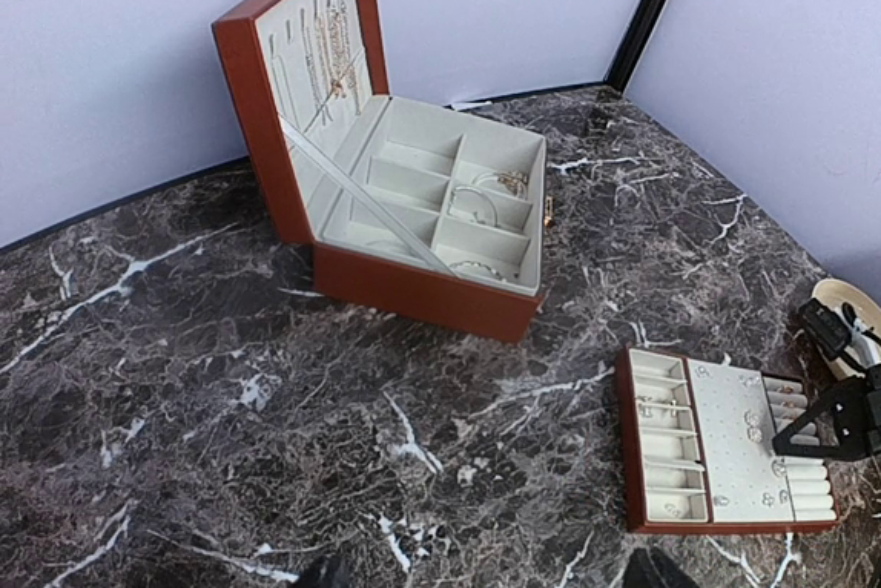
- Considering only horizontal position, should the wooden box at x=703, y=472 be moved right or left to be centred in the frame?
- left
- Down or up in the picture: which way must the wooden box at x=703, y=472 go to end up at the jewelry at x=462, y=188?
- up
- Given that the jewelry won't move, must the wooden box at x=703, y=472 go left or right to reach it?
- left
